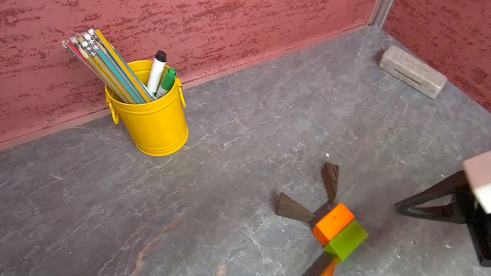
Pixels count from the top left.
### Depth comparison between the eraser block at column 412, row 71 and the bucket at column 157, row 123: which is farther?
The eraser block is farther.

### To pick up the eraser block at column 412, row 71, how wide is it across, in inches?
The eraser block at column 412, row 71: about 2.7 in.

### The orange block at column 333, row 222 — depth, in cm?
I'd estimate 38.4 cm.

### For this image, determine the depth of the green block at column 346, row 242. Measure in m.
Maybe 0.371 m.

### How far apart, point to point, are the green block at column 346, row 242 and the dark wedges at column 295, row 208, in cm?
Just about 8.8 cm.

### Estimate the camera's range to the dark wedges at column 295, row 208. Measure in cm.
About 38.9 cm.

